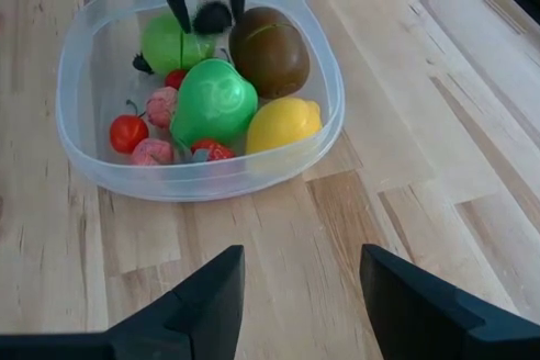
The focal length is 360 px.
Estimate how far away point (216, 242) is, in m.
0.21
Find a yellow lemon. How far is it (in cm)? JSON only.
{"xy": [284, 122], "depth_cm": 20.7}
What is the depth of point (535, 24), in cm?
33.3
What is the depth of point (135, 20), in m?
0.31
